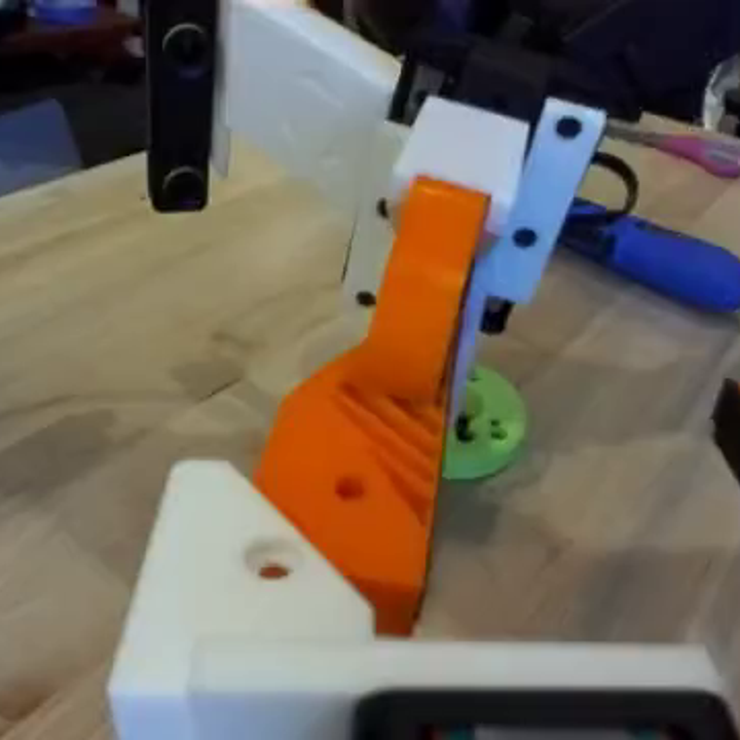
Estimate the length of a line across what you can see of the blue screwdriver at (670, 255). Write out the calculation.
True span: about 4.5 cm
Edges: (659, 290), (679, 232)
Apparent span = sqrt((679 - 659)^2 + (290 - 232)^2) = 61 px
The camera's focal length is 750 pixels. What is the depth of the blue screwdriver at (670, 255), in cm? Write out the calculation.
Distance = focal length * true span / apparent span = 750 * 4.5 / 61 = 55.3 cm
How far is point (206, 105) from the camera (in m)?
0.316
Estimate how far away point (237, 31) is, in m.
0.286
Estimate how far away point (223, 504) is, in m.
0.114
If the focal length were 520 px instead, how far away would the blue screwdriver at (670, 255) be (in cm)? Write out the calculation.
Distance = focal length * true span / apparent span = 520 * 4.5 / 61 = 38.4 cm
